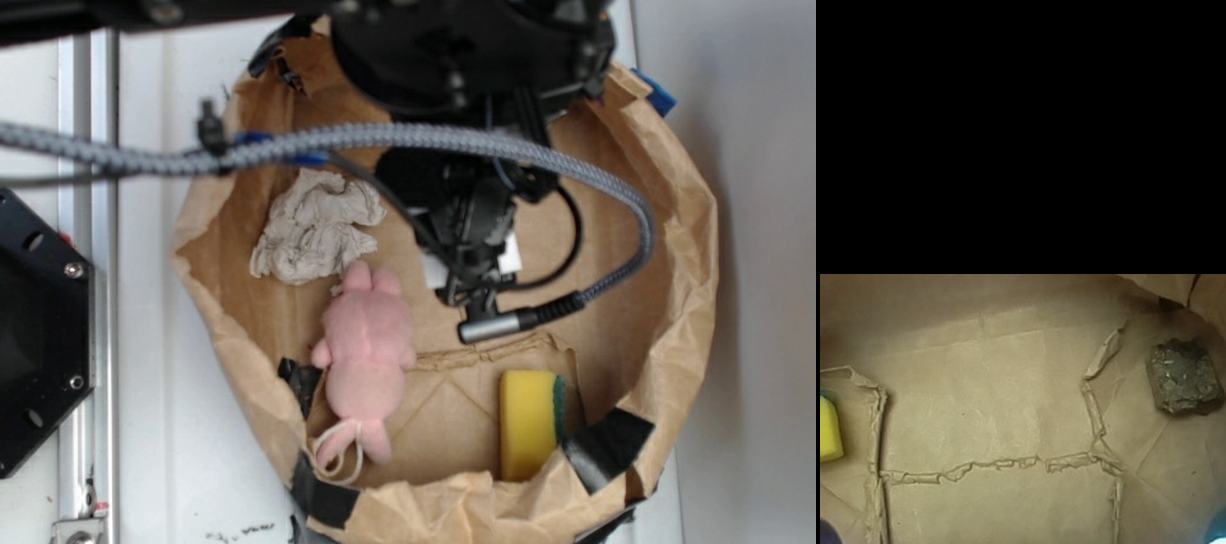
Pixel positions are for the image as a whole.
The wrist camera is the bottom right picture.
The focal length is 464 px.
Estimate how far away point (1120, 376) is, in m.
0.22
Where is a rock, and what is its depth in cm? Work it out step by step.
Position in the image: (1184, 376)
Edges: (1152, 388), (1213, 368)
Span in the image = √((1213 - 1152)² + (388 - 368)²) = 64 px
Actual span ≈ 2.7 cm
Distance = focal length · actual span / span in the image = 464 · 2.7 / 64 = 19.6 cm
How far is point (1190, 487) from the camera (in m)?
0.22
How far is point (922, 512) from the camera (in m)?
0.21
